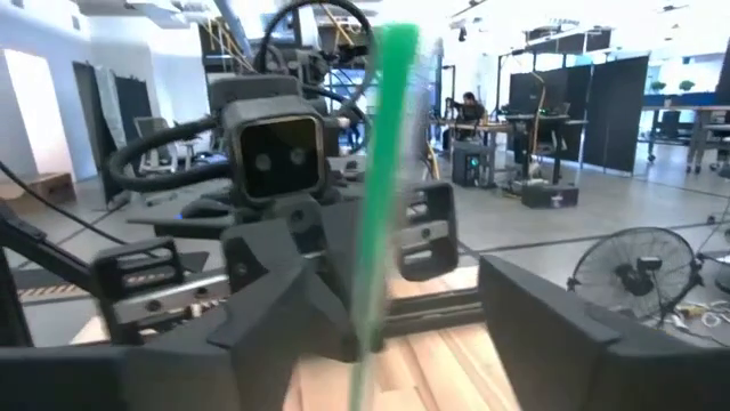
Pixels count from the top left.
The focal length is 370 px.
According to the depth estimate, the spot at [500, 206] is 4.1m from the camera.
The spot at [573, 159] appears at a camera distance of 5.0m.
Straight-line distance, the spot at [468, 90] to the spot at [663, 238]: 4.0m.
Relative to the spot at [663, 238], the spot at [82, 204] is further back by 2.8m.
